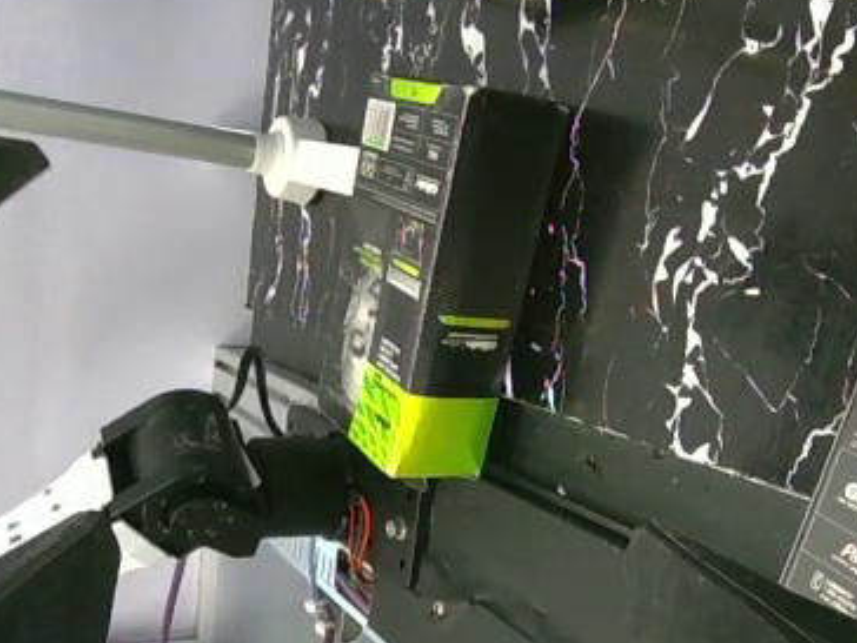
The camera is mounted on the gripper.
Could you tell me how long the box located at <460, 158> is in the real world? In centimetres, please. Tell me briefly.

Approximately 17.9cm.

